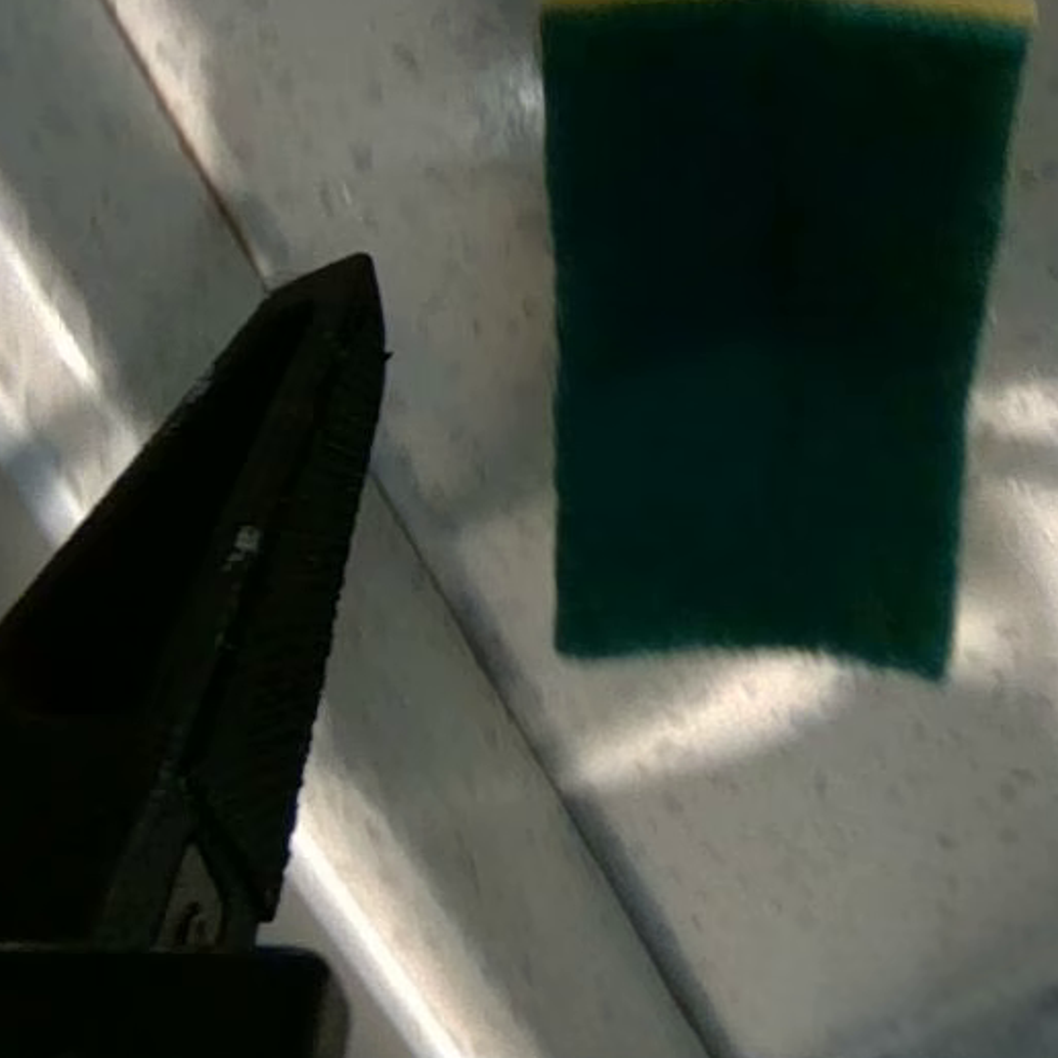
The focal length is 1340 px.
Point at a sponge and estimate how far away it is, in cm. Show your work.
Location: (774, 99)
Edges: (557, 300), (978, 324)
Apparent size = √((978 - 557)² + (324 - 300)²) = 422 px
Physical size ≈ 5.6 cm
Depth = focal length × physical size / apparent size = 1340 × 5.6 / 422 = 17.8 cm
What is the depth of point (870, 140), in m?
0.167
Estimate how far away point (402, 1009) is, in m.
0.184
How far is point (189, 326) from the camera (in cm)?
16.6
